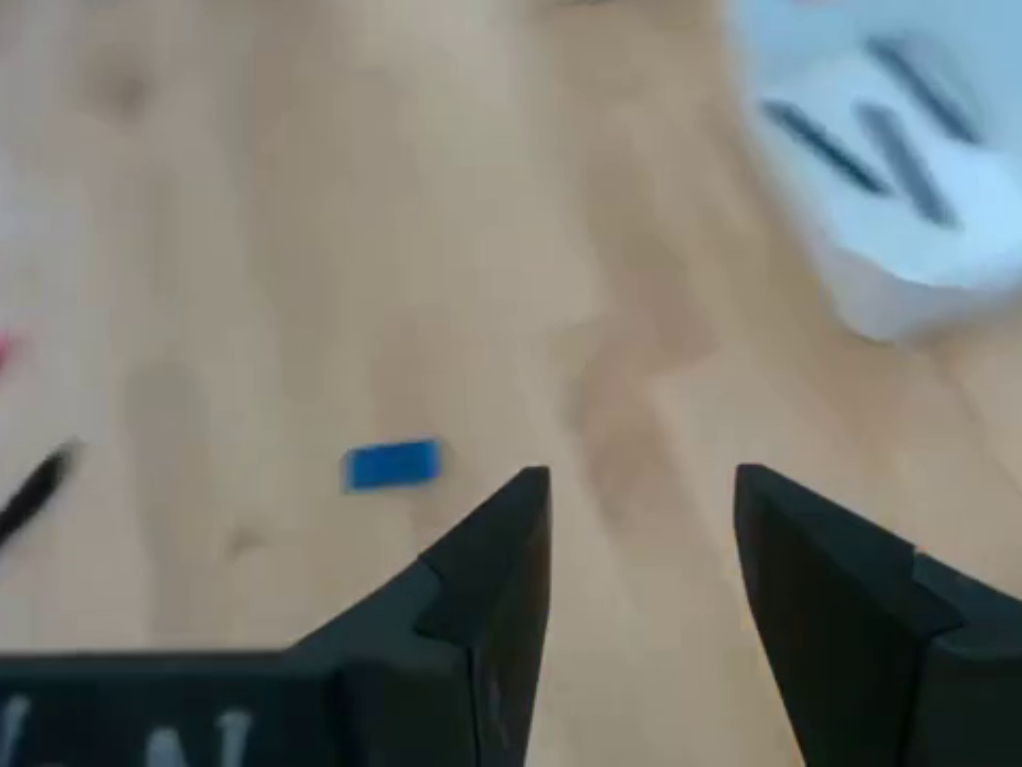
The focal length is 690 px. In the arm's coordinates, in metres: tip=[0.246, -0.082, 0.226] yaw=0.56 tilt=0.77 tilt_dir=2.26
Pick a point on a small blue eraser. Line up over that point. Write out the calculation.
Small blue eraser: at (397, 465)
Going straight down, the gripper lands at: (670, 615)
Error right in the image ≈ -0.139 m
Error up in the image ≈ 0.075 m
Image right, in the arm's axes = (cos(yaw), sin(yaw)) = (cos(0.56), sin(0.56)) = (0.847, 0.531)
Image up, in the arm's axes = (-sin(yaw), cos(yaw)) = (-0.531, 0.847)
Move = error right × image right + error up × image up = -0.139 × (0.847, 0.531) + 0.075 × (-0.531, 0.847) = (-0.158, -0.010) m
Goal = tip + move = (0.246, -0.082) + (-0.158, -0.010) = (0.088, -0.092) m
Distance to move = √((-0.158)² + (-0.010)²) = 0.158 m
Lined up already (within 0.02 m)? 0.158 ≥ 0.02, so no
